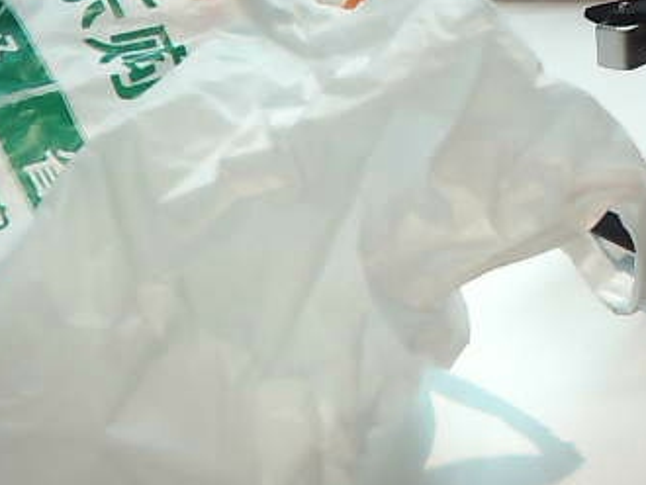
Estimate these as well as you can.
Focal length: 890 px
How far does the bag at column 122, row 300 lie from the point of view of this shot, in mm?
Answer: About 225 millimetres
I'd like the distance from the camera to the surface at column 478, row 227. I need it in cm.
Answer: About 24.1 centimetres
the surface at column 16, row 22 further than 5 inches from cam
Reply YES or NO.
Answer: YES
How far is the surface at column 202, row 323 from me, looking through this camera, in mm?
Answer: About 256 millimetres
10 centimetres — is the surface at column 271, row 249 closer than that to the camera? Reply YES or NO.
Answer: NO
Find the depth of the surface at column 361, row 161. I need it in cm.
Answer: About 24.6 centimetres
